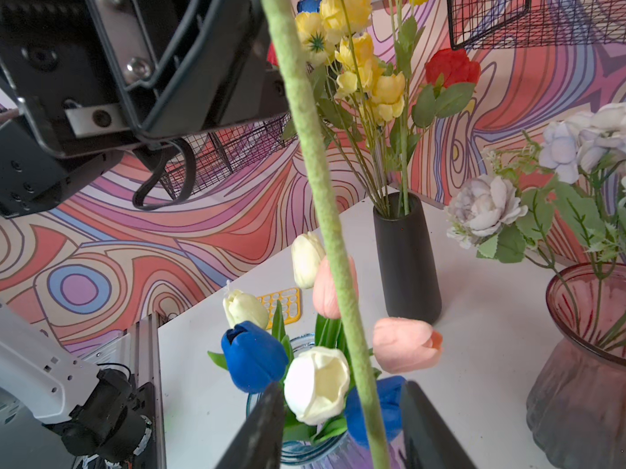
<question>What's the depth of point column 453, row 136 in this frame? Give it in meters. Leave out the unit.</question>
<answer>0.646</answer>
<question>what is distance between point column 162, row 435 and point column 102, row 337
Give it in meters. Leave out the unit.</question>
<answer>0.351</answer>
<question>Distance from camera: which is greater, point column 206, row 292 or point column 619, row 315?</question>
<answer>point column 206, row 292</answer>
<question>quick q: point column 102, row 337 farther from cam than point column 162, row 435?</question>
<answer>yes</answer>
<question>What's the distance from my viewpoint to point column 127, row 304? Give it in meters. Leave out the unit.</question>
<answer>0.758</answer>
